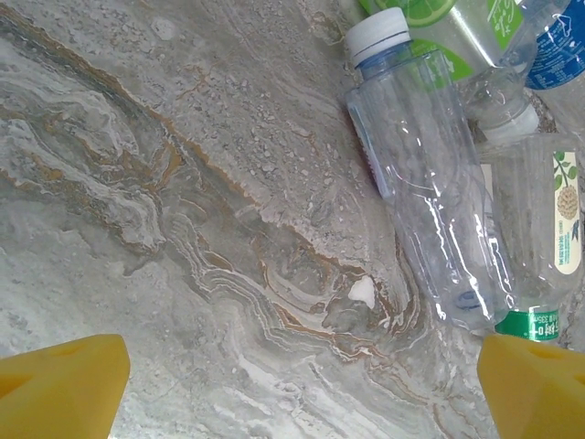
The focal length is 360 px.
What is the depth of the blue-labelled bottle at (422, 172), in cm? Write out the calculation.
Actual span ≈ 5.6 cm
Opposite edges: (378, 189), (476, 153)
Apparent span = sqrt((476 - 378)^2 + (189 - 153)^2) = 104 px
Distance = focal length * actual span / apparent span = 360 * 5.6 / 104 = 19.4 cm
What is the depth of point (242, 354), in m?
0.19
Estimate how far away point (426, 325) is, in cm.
24.6
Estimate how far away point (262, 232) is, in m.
0.19
